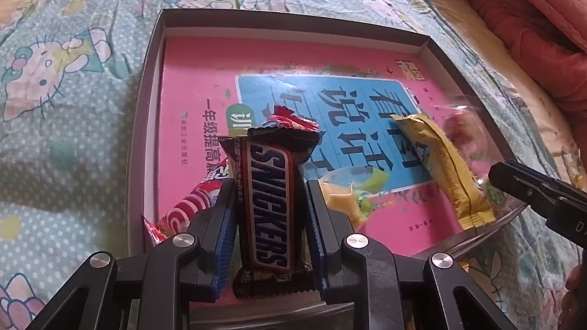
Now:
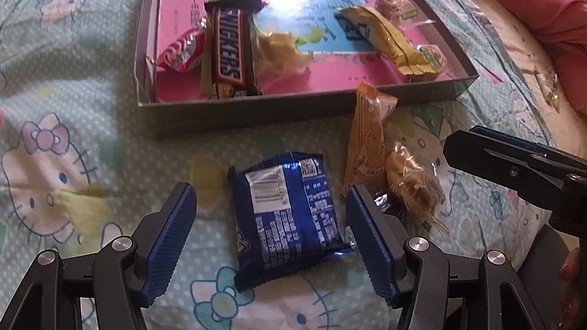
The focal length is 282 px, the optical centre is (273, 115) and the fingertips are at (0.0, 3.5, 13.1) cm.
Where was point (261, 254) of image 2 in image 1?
out of view
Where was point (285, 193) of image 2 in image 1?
out of view
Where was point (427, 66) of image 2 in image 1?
[489, 212]
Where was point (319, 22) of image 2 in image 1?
[372, 143]
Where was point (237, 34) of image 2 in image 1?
[284, 207]
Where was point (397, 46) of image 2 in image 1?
[461, 186]
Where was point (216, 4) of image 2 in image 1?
[244, 140]
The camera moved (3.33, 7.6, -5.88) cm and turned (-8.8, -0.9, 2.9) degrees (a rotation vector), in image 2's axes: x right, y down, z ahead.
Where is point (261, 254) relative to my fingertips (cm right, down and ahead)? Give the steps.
Match in image 1: out of view, so can't triangulate
Estimated depth ≈ 13.3 cm
Right of the camera ≈ -0.6 cm
Down from the camera ≈ 7.2 cm
Offset = (right, down, depth) - fingertips = (-0.6, 7.2, 13.3) - (0.0, 3.5, 13.1) = (-0.6, 3.7, 0.2) cm
Between the fingers? no
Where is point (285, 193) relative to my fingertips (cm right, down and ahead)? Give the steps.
Match in image 1: out of view, so can't triangulate
Estimated depth ≈ 15.3 cm
Right of the camera ≈ 0.7 cm
Down from the camera ≈ 4.4 cm
Offset = (right, down, depth) - fingertips = (0.7, 4.4, 15.3) - (0.0, 3.5, 13.1) = (0.7, 0.9, 2.2) cm
Between the fingers? no
